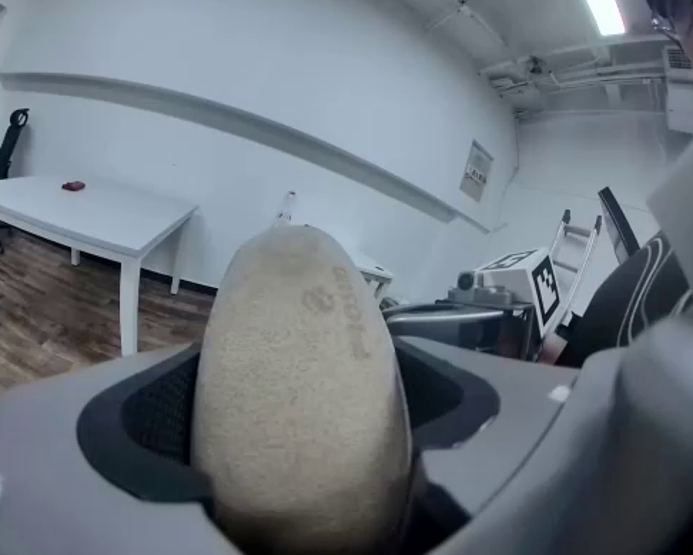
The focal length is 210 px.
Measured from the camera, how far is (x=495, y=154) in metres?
2.08

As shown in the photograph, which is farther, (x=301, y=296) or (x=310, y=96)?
(x=310, y=96)

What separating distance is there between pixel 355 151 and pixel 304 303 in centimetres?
165.4

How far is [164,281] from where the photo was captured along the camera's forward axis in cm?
135.6

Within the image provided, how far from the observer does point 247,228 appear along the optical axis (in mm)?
1454

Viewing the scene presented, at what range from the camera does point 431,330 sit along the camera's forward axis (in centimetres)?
15.6

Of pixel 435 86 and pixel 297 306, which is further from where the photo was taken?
pixel 435 86

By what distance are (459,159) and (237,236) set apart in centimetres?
218.1

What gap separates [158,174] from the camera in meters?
1.02

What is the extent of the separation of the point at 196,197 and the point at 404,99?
1830 millimetres

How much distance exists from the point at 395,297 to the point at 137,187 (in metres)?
2.48

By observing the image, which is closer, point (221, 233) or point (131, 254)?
point (131, 254)

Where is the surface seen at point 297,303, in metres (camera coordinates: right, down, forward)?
(-0.016, 0.009, 0.071)

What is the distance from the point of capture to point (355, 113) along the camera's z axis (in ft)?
4.32

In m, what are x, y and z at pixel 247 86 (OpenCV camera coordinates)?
(-0.596, -1.229, 0.954)

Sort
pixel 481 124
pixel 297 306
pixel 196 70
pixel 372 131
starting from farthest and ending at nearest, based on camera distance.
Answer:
pixel 481 124, pixel 372 131, pixel 196 70, pixel 297 306

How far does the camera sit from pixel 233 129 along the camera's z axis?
3.651ft

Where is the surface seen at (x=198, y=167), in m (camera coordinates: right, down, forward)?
(-1.001, -0.743, 1.129)

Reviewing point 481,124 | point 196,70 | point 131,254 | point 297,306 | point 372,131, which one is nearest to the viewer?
point 297,306

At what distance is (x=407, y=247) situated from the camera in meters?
2.09

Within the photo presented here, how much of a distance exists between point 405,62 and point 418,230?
153.4 centimetres

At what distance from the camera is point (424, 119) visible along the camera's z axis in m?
1.56

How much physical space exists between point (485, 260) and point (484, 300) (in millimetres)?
2910
